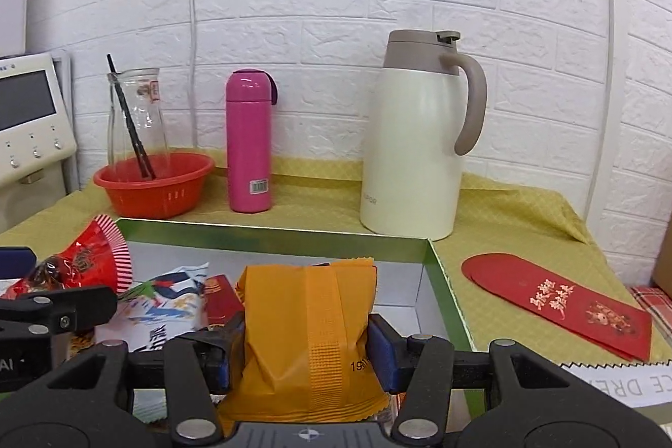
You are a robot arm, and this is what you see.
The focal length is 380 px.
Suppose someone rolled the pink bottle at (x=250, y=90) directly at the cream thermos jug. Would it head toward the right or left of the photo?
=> Right.
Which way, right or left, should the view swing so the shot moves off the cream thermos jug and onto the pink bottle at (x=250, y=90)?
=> Left.
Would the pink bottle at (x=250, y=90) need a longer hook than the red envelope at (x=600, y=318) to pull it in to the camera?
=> Yes.
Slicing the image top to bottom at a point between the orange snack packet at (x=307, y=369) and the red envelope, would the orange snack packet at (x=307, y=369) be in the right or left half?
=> Left.
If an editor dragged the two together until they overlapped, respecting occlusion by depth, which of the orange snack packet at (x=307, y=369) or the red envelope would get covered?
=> The red envelope.
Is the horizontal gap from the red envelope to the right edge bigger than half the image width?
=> No.
